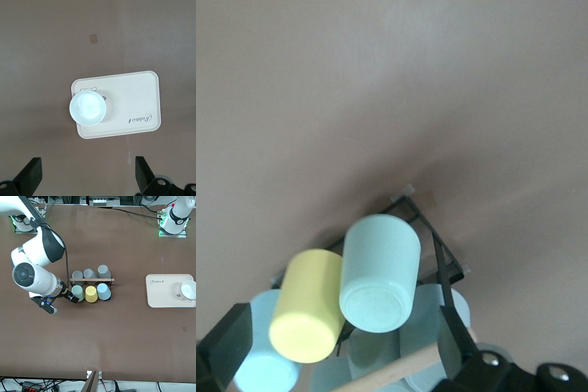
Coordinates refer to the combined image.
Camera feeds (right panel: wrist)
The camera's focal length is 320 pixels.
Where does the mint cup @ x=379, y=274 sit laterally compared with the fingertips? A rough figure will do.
20 millimeters right.
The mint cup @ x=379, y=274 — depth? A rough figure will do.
Approx. 239 millimeters.
